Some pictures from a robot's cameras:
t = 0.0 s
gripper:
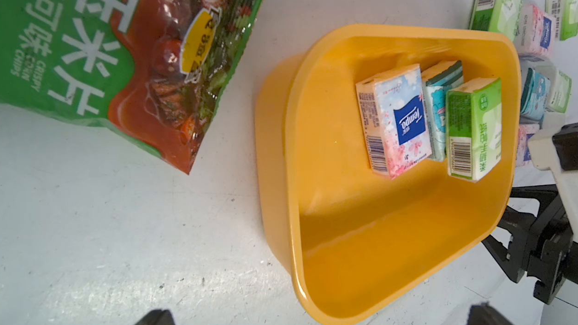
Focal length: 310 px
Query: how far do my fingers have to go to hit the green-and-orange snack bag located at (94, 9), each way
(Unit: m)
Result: left: 0.074 m, then up: 0.079 m, then forward: 0.051 m
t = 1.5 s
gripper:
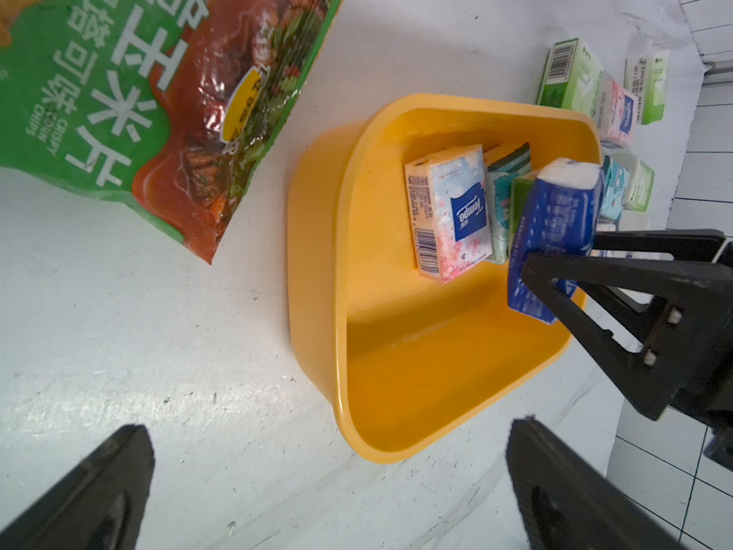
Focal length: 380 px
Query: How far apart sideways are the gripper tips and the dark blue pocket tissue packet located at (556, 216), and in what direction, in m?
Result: right: 0.121 m
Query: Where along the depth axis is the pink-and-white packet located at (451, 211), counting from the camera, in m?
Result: approximately 0.235 m
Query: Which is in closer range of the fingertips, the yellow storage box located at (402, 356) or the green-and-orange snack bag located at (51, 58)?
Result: the green-and-orange snack bag
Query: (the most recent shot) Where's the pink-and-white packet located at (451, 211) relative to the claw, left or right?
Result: right
